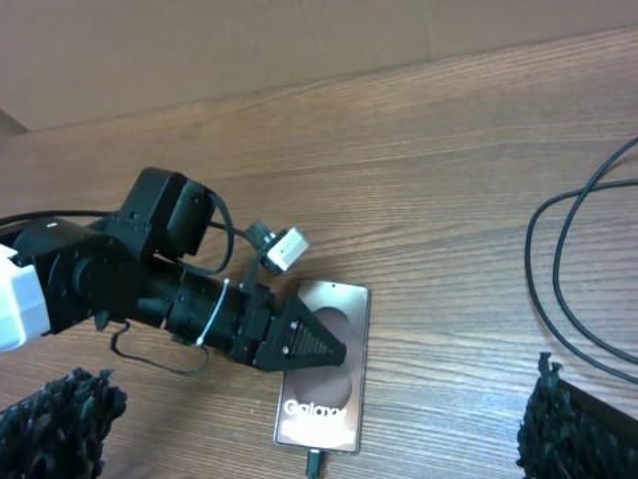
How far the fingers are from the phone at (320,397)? Close to 35.7 centimetres.
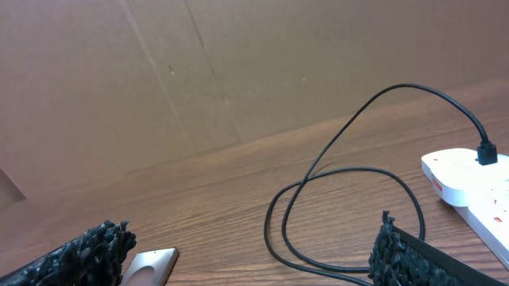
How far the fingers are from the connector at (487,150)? Close to 27.7 centimetres.
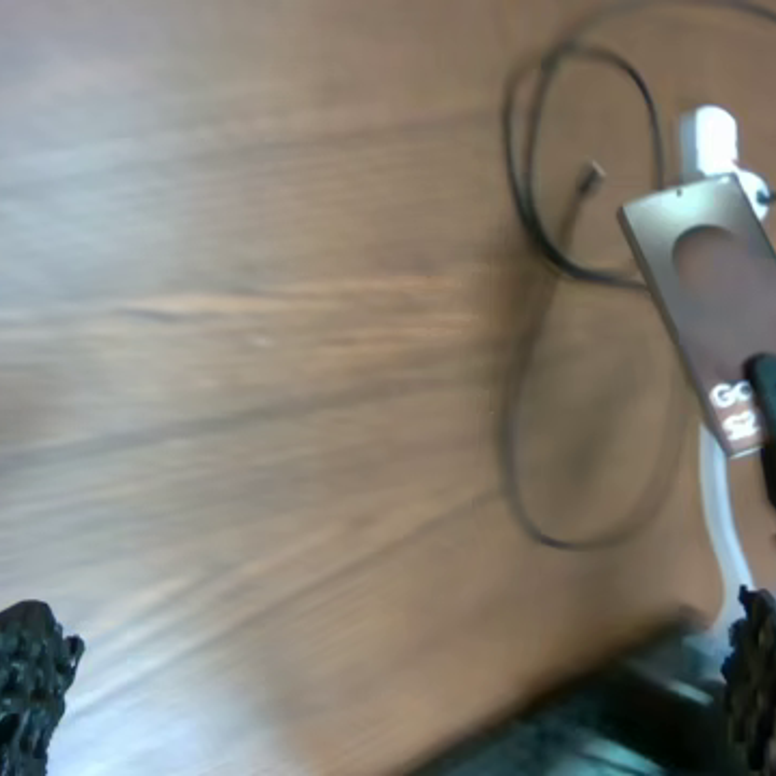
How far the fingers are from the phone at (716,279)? Close to 38.2 centimetres.
